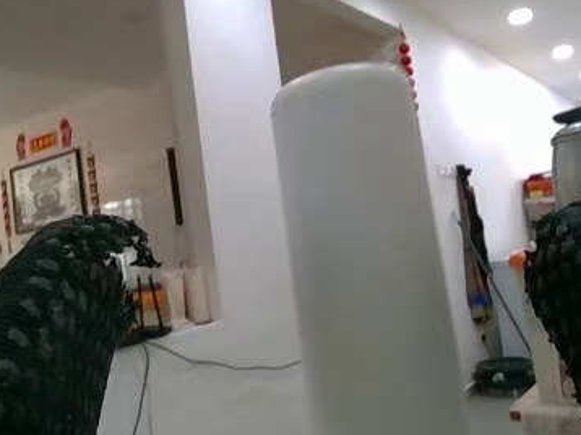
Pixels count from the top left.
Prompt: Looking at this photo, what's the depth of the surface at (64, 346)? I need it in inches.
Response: 2.8 inches.

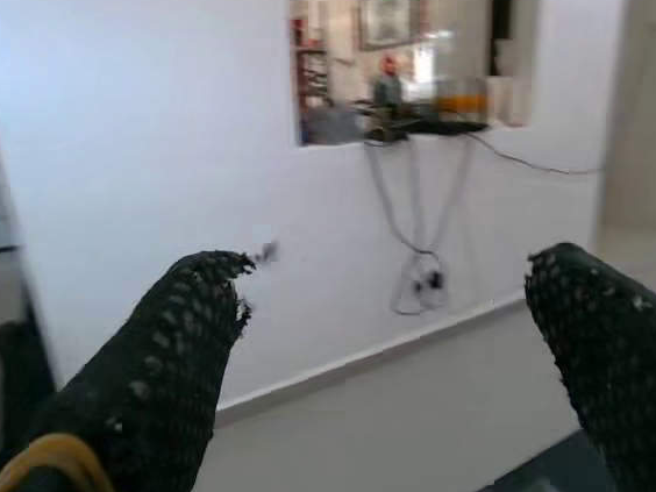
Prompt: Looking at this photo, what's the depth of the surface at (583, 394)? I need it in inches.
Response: 3.1 inches.

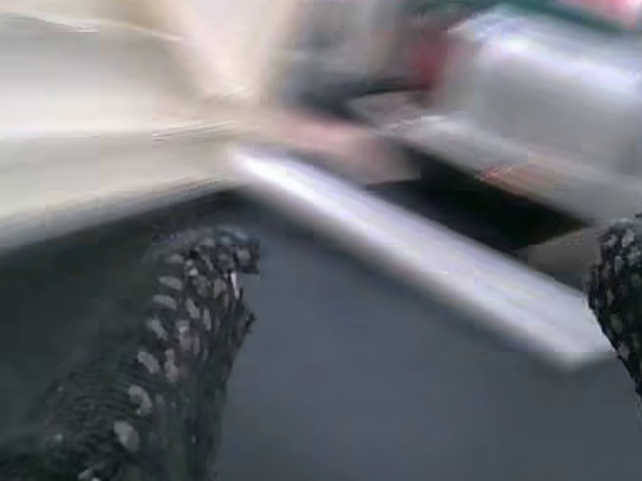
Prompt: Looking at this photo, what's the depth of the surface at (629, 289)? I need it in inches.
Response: 3.4 inches.

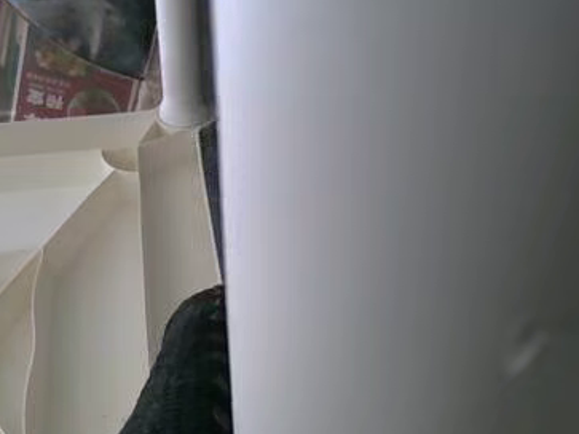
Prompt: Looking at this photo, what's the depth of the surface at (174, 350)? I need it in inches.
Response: 2.9 inches.

